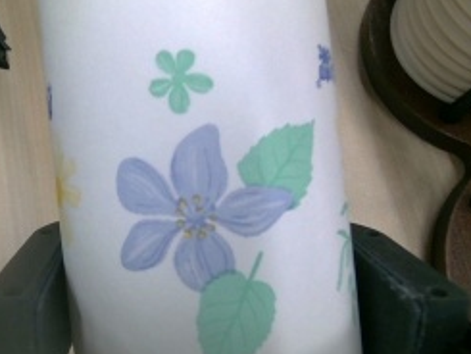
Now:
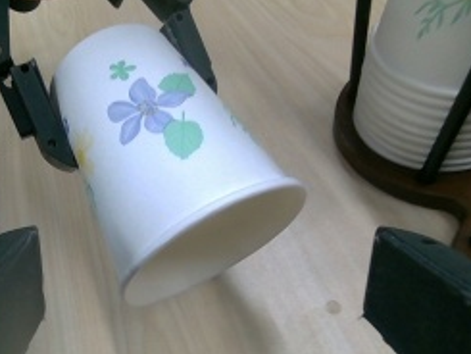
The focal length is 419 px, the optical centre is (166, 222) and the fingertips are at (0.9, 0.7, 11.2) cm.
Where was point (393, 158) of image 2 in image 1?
[421, 83]
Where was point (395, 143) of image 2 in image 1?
[432, 67]
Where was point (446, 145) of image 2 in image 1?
out of view
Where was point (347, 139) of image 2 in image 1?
[375, 45]
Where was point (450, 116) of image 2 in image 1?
out of view
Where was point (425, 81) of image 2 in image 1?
out of view
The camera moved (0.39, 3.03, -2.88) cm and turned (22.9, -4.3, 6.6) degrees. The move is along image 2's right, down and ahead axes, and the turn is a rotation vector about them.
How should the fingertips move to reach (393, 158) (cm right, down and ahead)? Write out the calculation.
In image 1: (421, 83)
Lens distortion: small
Without the rotation = (421, 83) rotated by (-22.9, 4.3, -6.6) degrees = (440, 223)
Parallax in y = 223 - 158 = 65 px
Pixels from centre = 223 - 222 = 1 px
Depth = (focal length · move down - pixels from centre · move ahead) / parallax = (419 · 3.03 - 1 · (-2.88)) / 65 = (1269.57 - (-2.88)) / 65 = 1272.45 / 65 = 19.6 cm
Right of the camera = (x - centre x) · depth / focal length = (393 - 166) · 19.6 / 419 = 10.6 cm
Down from the camera = (y - centre y) · depth / focal length = (158 - 222) · 19.6 / 419 = -3.0 cm
Offset = (right, down, depth) - fingertips = (10.6, -3.0, 19.6) - (0.9, 0.7, 11.2) = (9.7, -3.7, 8.4) cm
Between the fingers? no
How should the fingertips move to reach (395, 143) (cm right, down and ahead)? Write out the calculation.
In image 1: (432, 67)
Lens distortion: small
Without the rotation = (432, 67) rotated by (-22.9, 4.3, -6.6) degrees = (446, 208)
Parallax in y = 208 - 143 = 65 px
Pixels from centre = 208 - 222 = -14 px
Depth = (focal length · move down - pixels from centre · move ahead) / parallax = (419 · 3.03 - (-14) · (-2.88)) / 65 = (1269.57 - 40.32) / 65 = 1229.25 / 65 = 18.9 cm
Right of the camera = (x - centre x) · depth / focal length = (395 - 166) · 18.9 / 419 = 10.3 cm
Down from the camera = (y - centre y) · depth / focal length = (143 - 222) · 18.9 / 419 = -3.6 cm
Offset = (right, down, depth) - fingertips = (10.3, -3.6, 18.9) - (0.9, 0.7, 11.2) = (9.4, -4.3, 7.7) cm
Between the fingers? no
